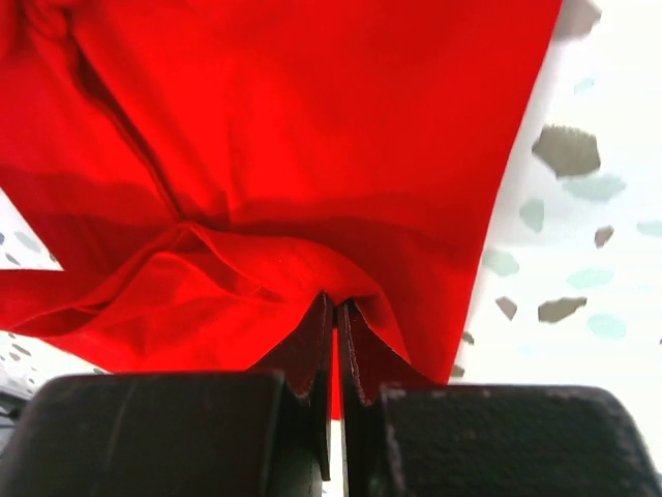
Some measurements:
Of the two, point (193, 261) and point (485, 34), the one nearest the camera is point (485, 34).
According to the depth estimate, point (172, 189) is 17.9cm from the camera.
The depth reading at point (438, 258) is 15.7cm.
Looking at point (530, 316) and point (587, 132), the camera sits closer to point (587, 132).
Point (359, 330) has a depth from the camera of 10.6cm.
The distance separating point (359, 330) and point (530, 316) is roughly 10.1cm.
